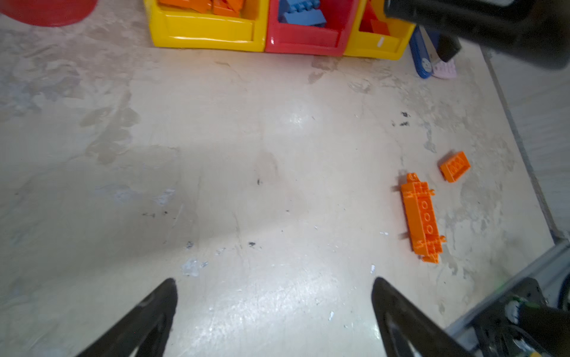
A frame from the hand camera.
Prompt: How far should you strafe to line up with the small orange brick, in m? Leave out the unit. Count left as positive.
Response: -0.325

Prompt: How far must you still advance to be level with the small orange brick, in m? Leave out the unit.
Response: 0.253

